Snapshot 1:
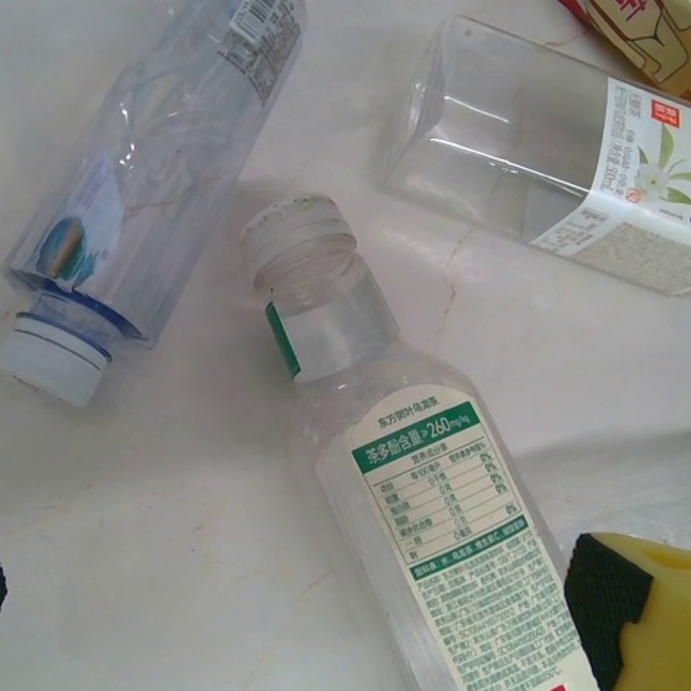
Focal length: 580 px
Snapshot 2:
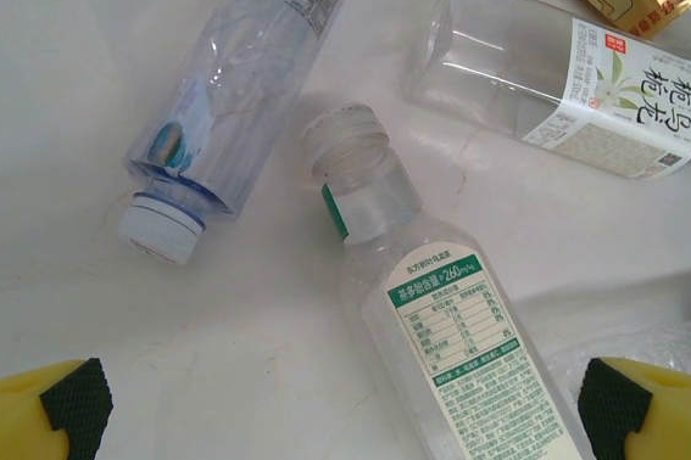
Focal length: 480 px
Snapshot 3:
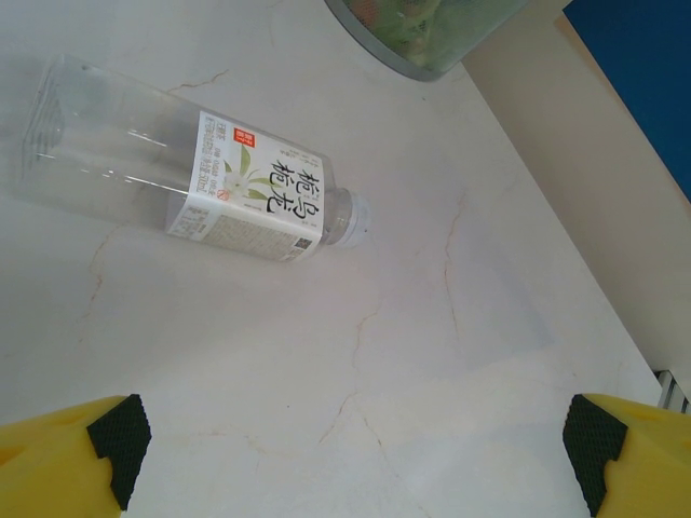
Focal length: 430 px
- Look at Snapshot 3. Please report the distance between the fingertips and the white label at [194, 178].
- The gap from the gripper tips to the white label at [194, 178] is around 16.2 cm.
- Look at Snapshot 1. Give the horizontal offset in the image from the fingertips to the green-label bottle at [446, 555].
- The arm's lateral step to align the jaws with the green-label bottle at [446, 555] is 4.5 cm to the right.
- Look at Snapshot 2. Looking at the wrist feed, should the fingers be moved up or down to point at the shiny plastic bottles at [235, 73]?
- To line up on the shiny plastic bottles at [235, 73], the camera view shows the gripper should go up.
